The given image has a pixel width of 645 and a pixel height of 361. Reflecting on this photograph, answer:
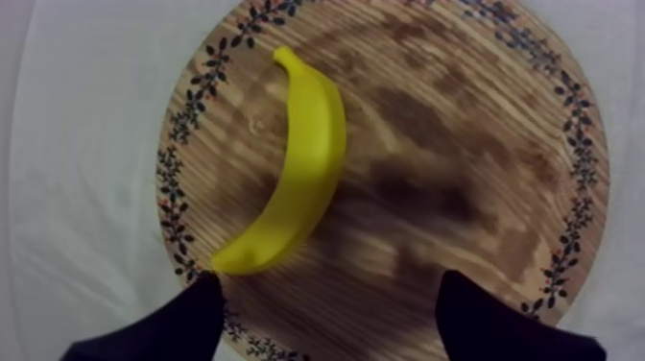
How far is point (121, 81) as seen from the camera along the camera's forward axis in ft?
0.993

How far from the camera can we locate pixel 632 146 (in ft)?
0.675

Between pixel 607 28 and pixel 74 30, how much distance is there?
0.482 metres

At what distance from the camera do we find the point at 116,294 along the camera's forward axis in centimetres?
33.1

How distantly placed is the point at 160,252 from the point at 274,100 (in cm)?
17.4

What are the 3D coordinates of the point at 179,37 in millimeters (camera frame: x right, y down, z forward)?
(-121, -124, 282)

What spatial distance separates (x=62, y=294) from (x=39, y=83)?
0.817ft

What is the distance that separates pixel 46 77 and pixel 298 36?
278 mm

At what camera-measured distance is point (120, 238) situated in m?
0.320

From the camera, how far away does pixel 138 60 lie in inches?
11.64

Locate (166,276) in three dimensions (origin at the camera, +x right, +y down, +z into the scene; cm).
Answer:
(-14.3, 8.5, 31.2)

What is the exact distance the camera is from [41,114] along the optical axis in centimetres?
30.8

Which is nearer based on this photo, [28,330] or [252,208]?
[252,208]

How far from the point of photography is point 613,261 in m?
0.219

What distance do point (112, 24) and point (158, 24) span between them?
0.061 meters

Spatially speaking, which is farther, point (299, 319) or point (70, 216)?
point (70, 216)

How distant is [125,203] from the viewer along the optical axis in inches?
12.38

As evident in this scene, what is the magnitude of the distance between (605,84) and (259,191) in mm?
275

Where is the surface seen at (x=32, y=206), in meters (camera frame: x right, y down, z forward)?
(-0.333, 0.026, 0.330)

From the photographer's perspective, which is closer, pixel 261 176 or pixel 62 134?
pixel 261 176

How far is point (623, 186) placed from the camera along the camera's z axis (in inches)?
8.33
